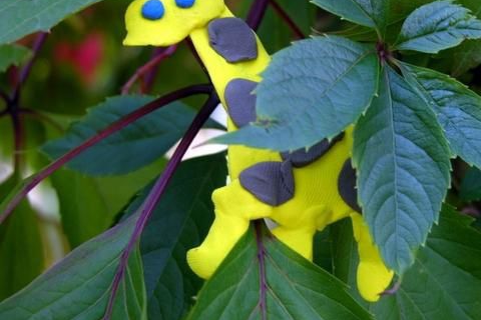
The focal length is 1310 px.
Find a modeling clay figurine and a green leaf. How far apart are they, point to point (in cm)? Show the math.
Modeling clay figurine: at (251, 168), depth ≈ 37.3 cm
Green leaf: at (399, 170), depth ≈ 34.5 cm
Difference across the image ≈ 4.0 cm
Depth difference = 37.3 - 34.5 = 2.8 cm
Distance = √(difference across the image² + depth difference²) = √(4.0² + 2.8²) = 4.9 cm
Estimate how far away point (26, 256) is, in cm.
55.6
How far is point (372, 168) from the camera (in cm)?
34.5
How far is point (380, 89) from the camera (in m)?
0.356
